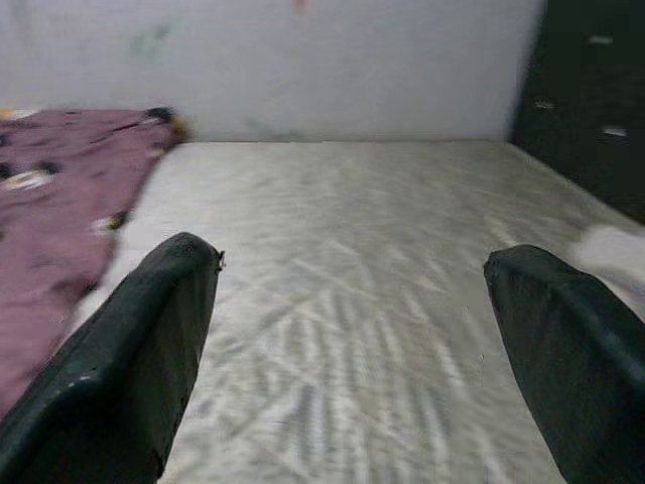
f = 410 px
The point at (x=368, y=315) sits 63 centimetres from the camera.
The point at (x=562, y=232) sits 88 centimetres from the camera.
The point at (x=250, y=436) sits 45 centimetres from the camera.
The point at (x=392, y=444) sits 45 centimetres from the camera.
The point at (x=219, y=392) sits 50 centimetres from the camera.
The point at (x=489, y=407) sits 50 centimetres from the camera.
